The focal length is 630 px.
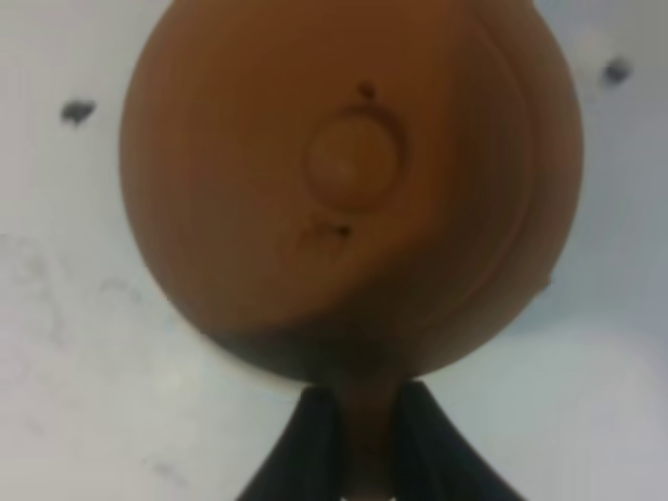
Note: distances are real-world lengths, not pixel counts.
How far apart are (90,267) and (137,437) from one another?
5.8 centimetres

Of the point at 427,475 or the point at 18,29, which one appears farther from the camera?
the point at 18,29

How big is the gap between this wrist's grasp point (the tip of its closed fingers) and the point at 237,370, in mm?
96

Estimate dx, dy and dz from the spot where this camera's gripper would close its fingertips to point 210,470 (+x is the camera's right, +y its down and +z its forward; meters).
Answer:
(-0.044, 0.042, 0.092)

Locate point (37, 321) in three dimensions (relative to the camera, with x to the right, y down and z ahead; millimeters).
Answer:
(-97, 22, 207)

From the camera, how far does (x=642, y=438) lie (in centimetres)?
21.3

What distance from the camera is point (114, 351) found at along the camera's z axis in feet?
0.68

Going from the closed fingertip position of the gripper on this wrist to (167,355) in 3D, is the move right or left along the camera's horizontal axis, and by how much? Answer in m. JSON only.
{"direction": "left", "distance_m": 0.058}

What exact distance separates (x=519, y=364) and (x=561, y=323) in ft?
0.06

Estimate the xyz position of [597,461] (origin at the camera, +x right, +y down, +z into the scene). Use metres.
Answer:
(0.087, 0.070, 0.213)

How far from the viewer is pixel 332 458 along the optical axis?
0.10 meters

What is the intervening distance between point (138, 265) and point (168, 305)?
0.052 feet

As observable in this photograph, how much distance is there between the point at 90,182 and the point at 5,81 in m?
0.04

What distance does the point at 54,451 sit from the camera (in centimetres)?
21.1

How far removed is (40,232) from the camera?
205 mm

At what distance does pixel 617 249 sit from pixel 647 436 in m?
0.06

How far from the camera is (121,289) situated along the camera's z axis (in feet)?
0.68

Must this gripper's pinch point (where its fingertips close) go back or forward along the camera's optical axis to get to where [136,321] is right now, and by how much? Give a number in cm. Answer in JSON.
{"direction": "forward", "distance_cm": 8.7}

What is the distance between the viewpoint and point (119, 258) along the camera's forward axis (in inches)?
8.09

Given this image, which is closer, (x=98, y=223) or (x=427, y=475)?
(x=427, y=475)

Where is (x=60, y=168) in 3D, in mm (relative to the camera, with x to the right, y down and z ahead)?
(-88, -27, 203)

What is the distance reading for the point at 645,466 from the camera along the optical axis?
0.21 m

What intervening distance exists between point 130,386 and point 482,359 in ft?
0.38

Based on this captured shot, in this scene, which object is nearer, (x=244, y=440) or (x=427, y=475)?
(x=427, y=475)

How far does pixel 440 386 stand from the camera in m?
0.21
